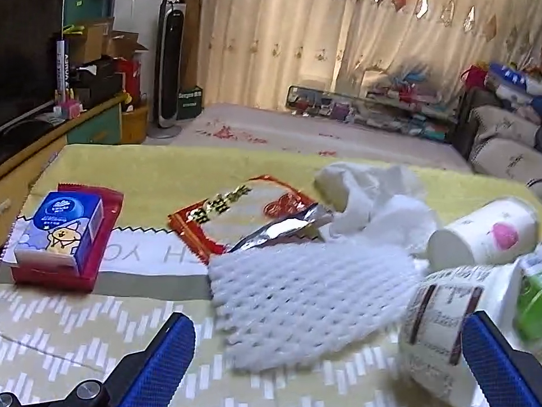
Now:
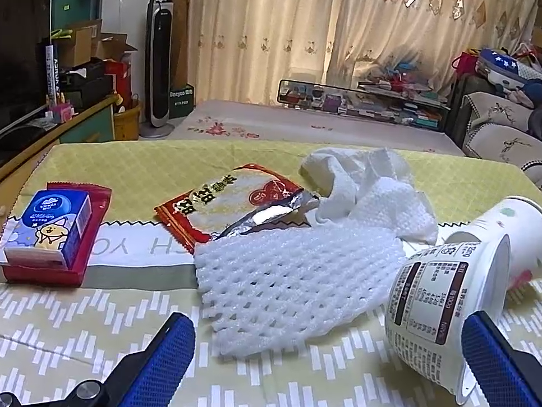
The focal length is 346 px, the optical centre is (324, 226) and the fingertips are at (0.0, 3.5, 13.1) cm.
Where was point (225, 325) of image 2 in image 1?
[241, 339]
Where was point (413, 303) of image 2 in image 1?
[427, 325]
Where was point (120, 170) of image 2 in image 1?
[132, 174]
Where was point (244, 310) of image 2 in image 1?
[259, 324]
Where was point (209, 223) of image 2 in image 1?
[223, 234]
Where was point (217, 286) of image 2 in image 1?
[232, 299]
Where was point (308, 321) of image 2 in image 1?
[322, 338]
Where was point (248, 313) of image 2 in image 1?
[263, 328]
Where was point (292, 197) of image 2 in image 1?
[307, 211]
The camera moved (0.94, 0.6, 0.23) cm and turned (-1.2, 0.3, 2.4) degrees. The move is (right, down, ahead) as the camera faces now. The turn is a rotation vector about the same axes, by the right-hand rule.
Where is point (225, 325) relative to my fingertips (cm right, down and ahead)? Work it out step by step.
Same point in image 1: (241, 339)
Lens distortion: small
Without the rotation = (241, 339) rotated by (1.2, -0.3, -2.4) degrees = (244, 335)
Disparity in x = 244 - 225 = 19 px
Pixels from centre = 244 - 324 = -80 px
Depth = (focal length · move right - pixels from centre · move ahead) / disparity = (346 · 0.94 - (-80) · 0.23) / 19 = (325.24 - (-18.4)) / 19 = 343.64 / 19 = 18.1 cm
Right of the camera ≈ -5.5 cm
Down from the camera ≈ 5.5 cm
Offset = (right, down, depth) - fingertips = (-5.5, 5.5, 18.1) - (0.0, 3.5, 13.1) = (-5.5, 2.0, 5.0) cm
Between the fingers? no
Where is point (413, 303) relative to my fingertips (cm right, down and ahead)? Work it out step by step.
Same point in image 1: (427, 325)
Lens distortion: too large to triangulate
Depth by eye ≈ 15.8 cm
Right of the camera ≈ 4.2 cm
Down from the camera ≈ 3.7 cm
Offset = (right, down, depth) - fingertips = (4.2, 3.7, 15.8) - (0.0, 3.5, 13.1) = (4.2, 0.2, 2.7) cm
Between the fingers? no
